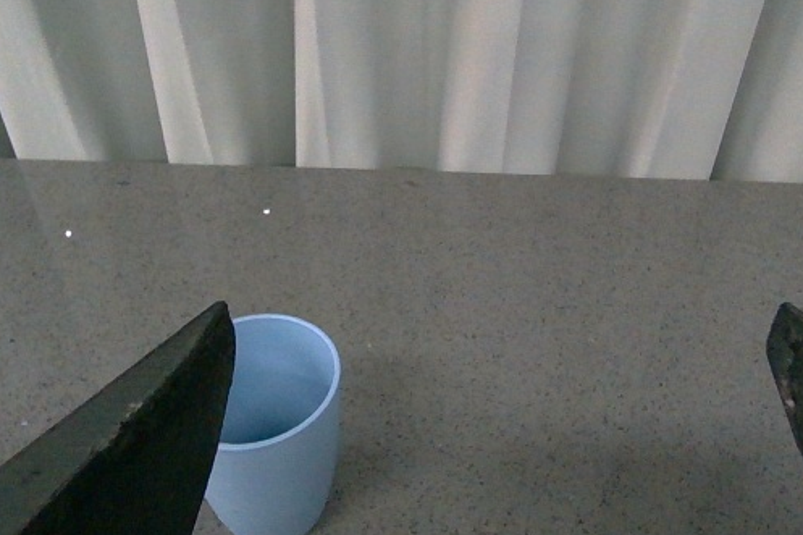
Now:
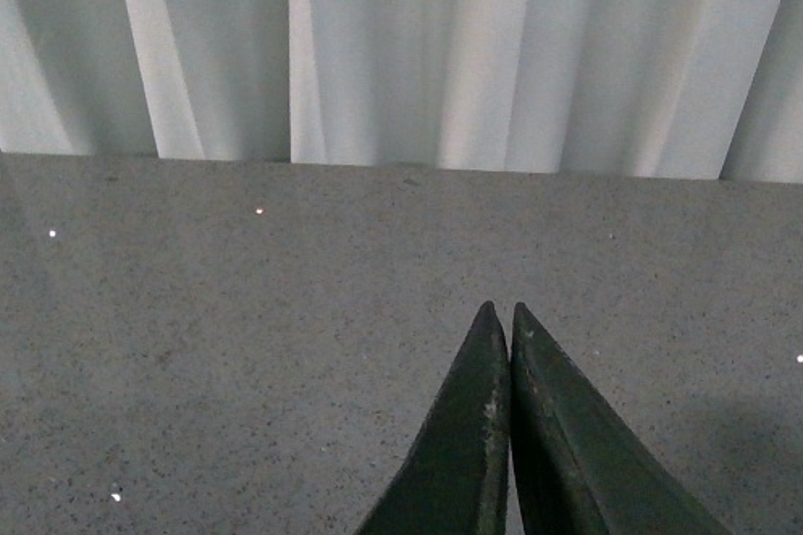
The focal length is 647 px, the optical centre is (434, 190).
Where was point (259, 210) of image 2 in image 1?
[266, 211]
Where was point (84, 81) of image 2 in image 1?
[98, 89]
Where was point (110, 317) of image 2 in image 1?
[125, 310]
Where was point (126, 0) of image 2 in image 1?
[140, 10]
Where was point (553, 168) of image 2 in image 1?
[549, 170]
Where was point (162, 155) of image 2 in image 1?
[172, 160]
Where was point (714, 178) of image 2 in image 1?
[705, 178]
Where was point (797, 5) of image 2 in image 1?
[780, 10]
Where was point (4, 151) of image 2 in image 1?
[19, 157]
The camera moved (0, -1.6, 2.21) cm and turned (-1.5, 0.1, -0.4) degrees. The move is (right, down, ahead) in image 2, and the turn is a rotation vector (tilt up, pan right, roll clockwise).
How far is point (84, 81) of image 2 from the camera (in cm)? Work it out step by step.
Match in image 1: (98, 89)
Lens distortion: small
Corrected for the turn = (98, 89) rotated by (1.5, -0.1, 0.4) degrees = (96, 69)
Parallax in x = 96 - 84 = 12 px
Pixels from centre = 96 - 434 = -338 px
Depth = (focal length * move right - pixels from centre * move ahead) / parallax = (647 * 0 - (-338) * 2.21) / 12 = (0 - (-746.98)) / 12 = 746.98 / 12 = 62.2 cm
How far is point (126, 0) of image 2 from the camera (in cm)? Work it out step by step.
Match in image 1: (140, 10)
Lens distortion: small
Corrected for the turn = (140, 10) rotated by (1.5, -0.1, 0.4) degrees = (138, -11)
Parallax in x = 138 - 126 = 12 px
Pixels from centre = 138 - 434 = -296 px
Depth = (focal length * move right - pixels from centre * move ahead) / parallax = (647 * 0 - (-296) * 2.21) / 12 = (0 - (-654.16)) / 12 = 654.16 / 12 = 54.5 cm
